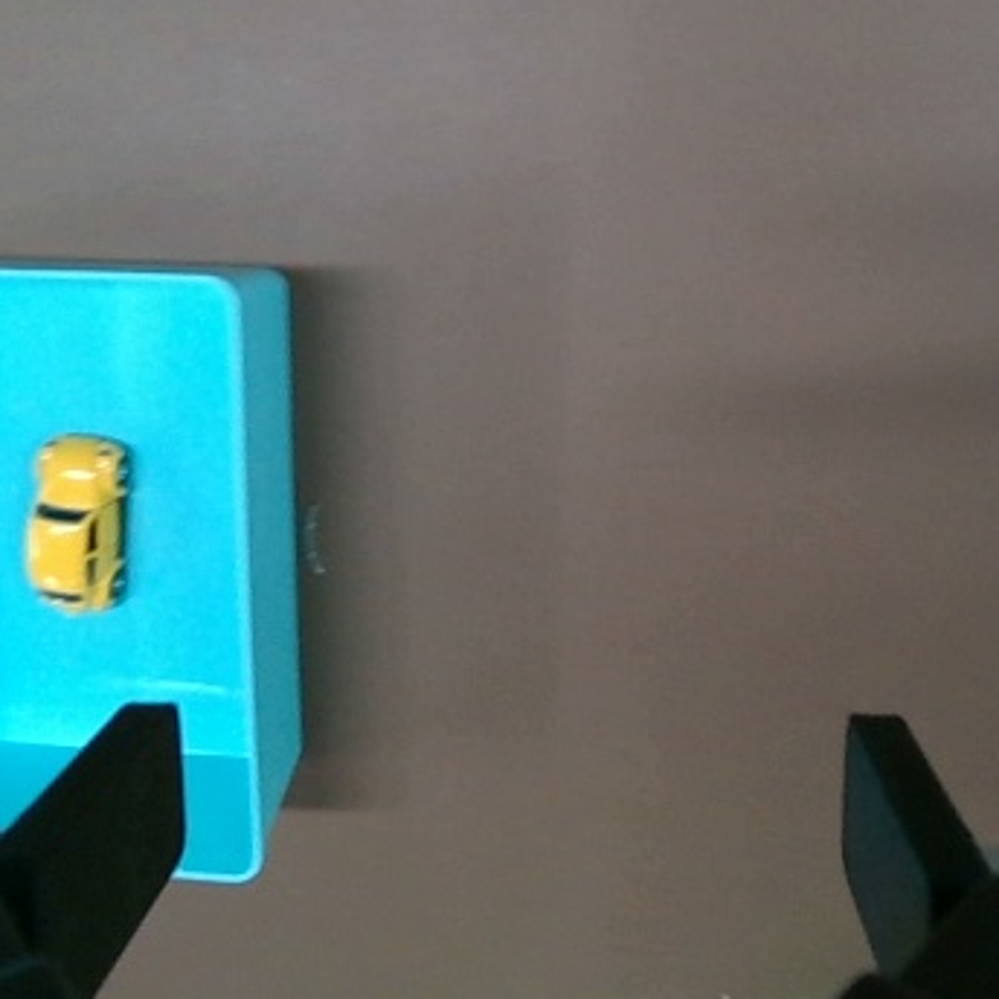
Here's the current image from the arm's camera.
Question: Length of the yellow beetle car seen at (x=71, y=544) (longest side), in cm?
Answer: 10.3 centimetres

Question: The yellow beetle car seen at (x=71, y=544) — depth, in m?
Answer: 0.629 metres

